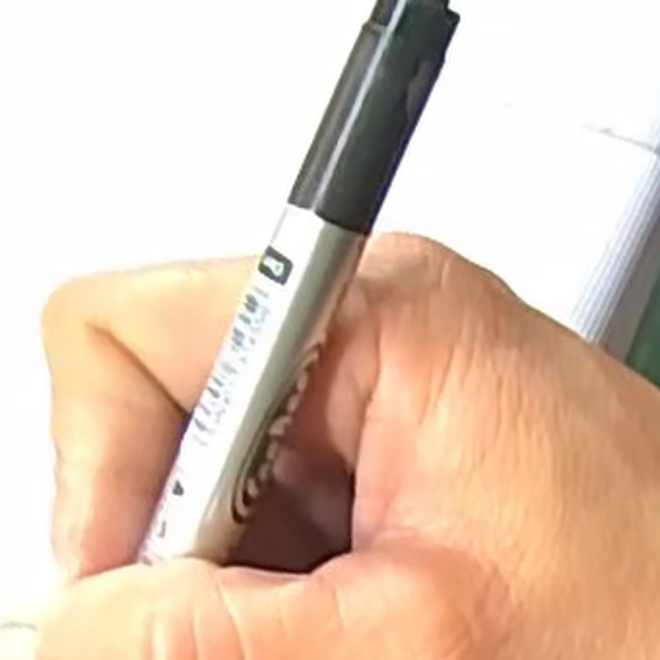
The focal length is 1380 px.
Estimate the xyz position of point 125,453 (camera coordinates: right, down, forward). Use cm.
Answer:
(-2.4, 1.5, 16.2)

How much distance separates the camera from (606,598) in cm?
14.8

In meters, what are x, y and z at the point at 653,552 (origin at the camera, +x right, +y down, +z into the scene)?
(0.036, 0.025, 0.151)

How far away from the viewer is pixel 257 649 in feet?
0.469

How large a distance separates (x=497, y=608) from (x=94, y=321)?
5.7cm

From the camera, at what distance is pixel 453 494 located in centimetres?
15.2

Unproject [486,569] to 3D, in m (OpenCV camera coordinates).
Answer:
(0.017, 0.026, 0.147)

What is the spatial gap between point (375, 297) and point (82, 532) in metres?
0.043

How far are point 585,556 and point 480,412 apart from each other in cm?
1.9

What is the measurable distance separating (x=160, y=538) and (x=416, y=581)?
0.030m

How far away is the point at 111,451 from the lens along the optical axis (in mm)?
161

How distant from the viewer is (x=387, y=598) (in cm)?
14.5

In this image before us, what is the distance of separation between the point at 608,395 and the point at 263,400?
4.0 centimetres

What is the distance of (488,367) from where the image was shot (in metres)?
0.155

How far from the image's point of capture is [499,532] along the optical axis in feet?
0.488

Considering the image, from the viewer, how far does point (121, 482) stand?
16.1 centimetres

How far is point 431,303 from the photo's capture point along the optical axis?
158 mm
